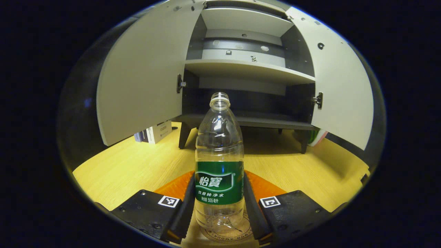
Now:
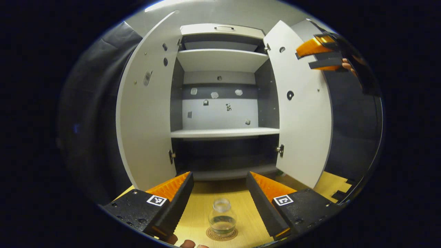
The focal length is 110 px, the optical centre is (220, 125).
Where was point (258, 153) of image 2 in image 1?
[282, 113]
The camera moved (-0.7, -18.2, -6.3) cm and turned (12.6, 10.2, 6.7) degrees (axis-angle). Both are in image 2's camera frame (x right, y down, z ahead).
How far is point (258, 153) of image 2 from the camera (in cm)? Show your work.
Same point in image 1: (282, 113)
Lens distortion: too large to triangulate
Depth by eye ≈ 64.8 cm
